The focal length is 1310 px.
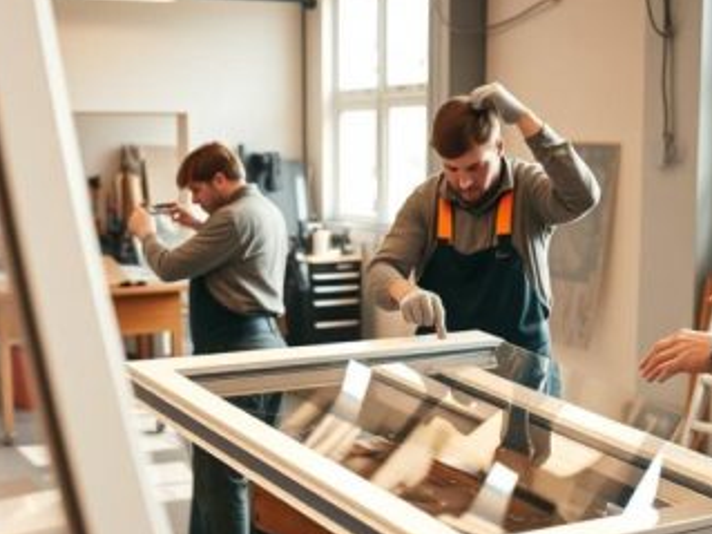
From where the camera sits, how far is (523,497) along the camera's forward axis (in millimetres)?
2100

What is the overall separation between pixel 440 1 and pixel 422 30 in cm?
145

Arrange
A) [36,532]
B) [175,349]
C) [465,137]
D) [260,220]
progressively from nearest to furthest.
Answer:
[36,532], [465,137], [260,220], [175,349]

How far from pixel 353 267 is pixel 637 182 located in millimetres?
3374

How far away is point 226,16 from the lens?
438 inches

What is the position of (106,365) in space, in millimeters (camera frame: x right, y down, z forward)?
(-85, 34, 448)

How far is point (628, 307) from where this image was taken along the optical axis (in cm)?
716

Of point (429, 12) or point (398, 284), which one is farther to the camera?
point (429, 12)

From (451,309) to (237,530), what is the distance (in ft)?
4.18

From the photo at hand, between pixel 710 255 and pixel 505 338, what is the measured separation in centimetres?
308

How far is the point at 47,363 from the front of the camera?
1.46 ft

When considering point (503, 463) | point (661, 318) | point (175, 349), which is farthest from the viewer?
point (175, 349)

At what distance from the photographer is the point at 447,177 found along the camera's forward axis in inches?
140

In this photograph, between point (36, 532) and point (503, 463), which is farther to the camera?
point (503, 463)

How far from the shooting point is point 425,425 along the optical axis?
8.57 feet

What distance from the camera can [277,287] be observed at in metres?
4.59

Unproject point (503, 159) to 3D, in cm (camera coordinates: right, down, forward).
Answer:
(40, -29, 356)

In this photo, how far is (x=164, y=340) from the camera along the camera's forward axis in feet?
29.3

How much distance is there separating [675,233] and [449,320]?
3087 millimetres

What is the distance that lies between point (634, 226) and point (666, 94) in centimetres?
86

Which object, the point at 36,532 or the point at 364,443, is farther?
the point at 364,443

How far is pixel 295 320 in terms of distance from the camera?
9.55 meters

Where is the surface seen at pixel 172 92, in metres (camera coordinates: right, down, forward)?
(-1.52, -1.45, 11.03)
